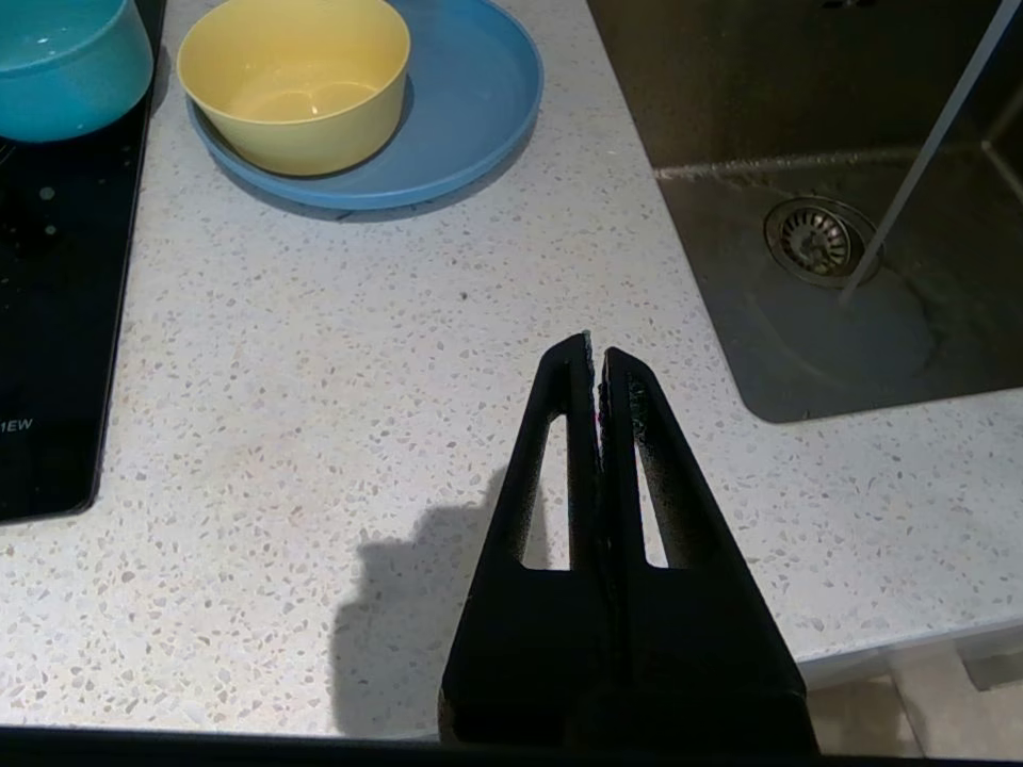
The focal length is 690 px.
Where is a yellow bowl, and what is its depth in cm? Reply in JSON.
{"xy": [290, 67], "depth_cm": 39.6}
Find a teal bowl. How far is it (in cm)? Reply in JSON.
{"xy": [38, 65], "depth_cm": 32.6}
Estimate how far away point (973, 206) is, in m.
0.676
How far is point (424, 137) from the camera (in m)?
0.384
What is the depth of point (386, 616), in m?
0.262
